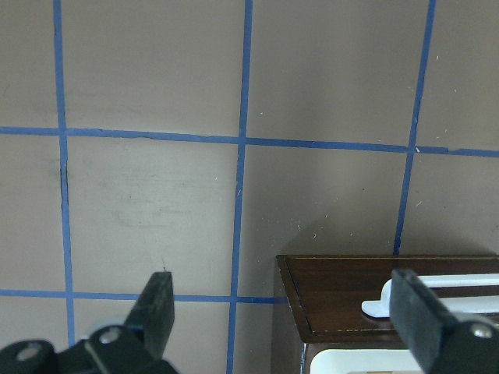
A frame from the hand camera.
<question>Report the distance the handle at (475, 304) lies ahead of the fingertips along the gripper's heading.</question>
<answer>20.2 centimetres</answer>
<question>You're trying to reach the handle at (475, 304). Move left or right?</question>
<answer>right</answer>
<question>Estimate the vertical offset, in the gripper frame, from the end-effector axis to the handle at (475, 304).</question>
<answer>12.8 centimetres down</answer>
